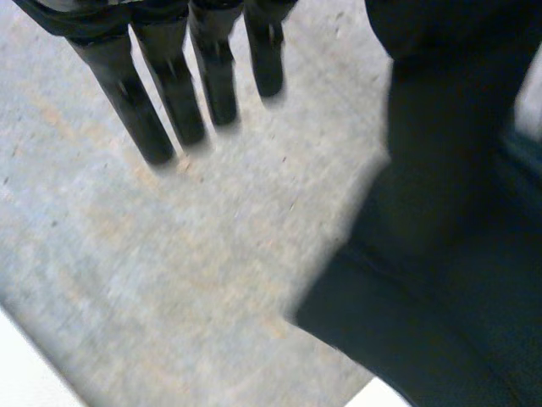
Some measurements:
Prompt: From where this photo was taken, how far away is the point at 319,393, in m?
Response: It's about 0.469m away.

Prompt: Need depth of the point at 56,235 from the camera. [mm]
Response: About 470mm.

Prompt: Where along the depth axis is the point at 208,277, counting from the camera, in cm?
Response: It's about 47.3cm away.

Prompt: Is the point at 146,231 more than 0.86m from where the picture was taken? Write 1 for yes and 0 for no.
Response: 0

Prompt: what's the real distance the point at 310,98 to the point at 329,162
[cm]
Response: My estimate is 9.9cm.

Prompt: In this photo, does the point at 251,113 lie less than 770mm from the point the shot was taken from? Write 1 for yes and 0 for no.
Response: 1

